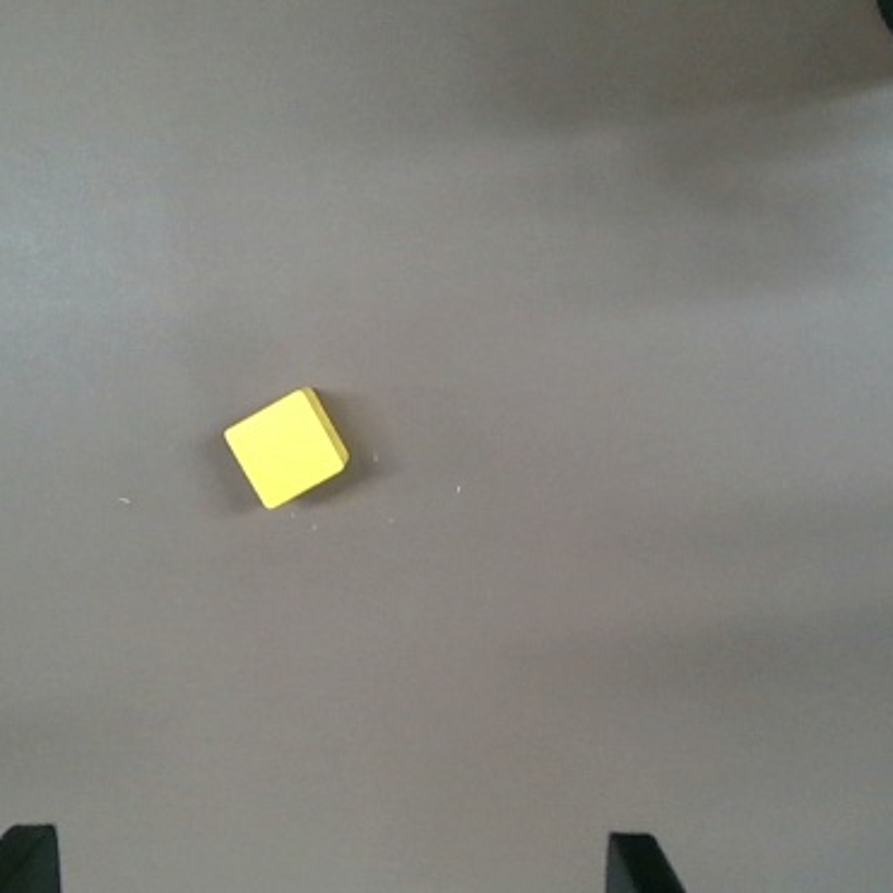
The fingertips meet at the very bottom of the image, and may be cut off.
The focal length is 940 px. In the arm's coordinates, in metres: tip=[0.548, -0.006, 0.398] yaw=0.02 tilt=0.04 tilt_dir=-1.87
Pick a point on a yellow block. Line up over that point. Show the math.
Yellow block: pixel (287, 446)
Spot straight below the gripper: (386, 515)
Offset right in the image ≈ -0.052 m
Offset up in the image ≈ 0.045 m
Image right, in the arm's axes = (cos(yaw), sin(yaw)) = (cos(0.02), sin(0.02)) = (1.000, 0.020)
Image up, in the arm's axes = (-sin(yaw), cos(yaw)) = (-0.020, 1.000)
Move = offset right × image right + offset up × image up = -0.052 × (1.000, 0.020) + 0.045 × (-0.020, 1.000) = (-0.053, 0.044) m
Target = tip + move = (0.548, -0.006) + (-0.053, 0.044) = (0.495, 0.038) m
Distance to move = √((-0.053)² + 0.044²) = 0.069 m
Already lined up (within 0.02 m)? 0.069 ≥ 0.02, so no
